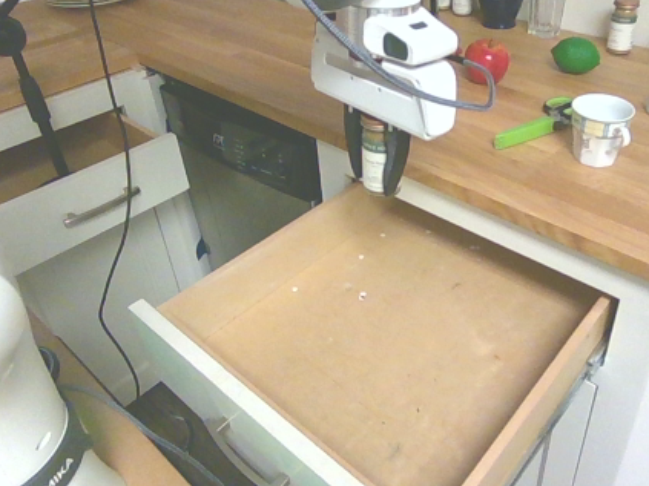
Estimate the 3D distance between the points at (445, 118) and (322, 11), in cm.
16.4
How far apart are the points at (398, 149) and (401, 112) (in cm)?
5.7
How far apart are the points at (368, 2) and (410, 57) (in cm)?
6.8
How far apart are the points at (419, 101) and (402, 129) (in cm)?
5.8
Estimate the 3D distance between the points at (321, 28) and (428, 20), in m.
0.149
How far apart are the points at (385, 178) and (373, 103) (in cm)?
9.2
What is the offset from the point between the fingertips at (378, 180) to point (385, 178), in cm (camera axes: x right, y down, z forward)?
1.0, -0.2, -3.0
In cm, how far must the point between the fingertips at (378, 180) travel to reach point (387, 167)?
4.3
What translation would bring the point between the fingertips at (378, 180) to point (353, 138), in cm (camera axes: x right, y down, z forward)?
-2.9, -4.9, -1.2
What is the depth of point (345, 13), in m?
0.589
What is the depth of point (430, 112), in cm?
58.5
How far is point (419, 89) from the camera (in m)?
0.583
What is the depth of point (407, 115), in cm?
61.4
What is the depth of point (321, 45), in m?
0.677
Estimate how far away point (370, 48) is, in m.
0.589
